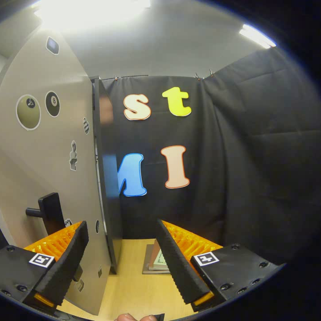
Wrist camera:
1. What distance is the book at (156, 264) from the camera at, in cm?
46.5cm
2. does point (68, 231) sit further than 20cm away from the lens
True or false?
false
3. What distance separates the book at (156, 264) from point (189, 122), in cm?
98.5cm
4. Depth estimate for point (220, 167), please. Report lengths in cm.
92.3cm
